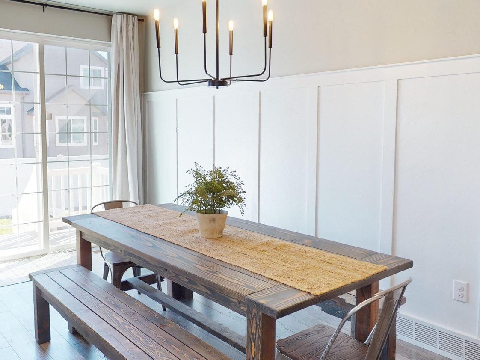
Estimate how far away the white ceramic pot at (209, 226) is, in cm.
251.8
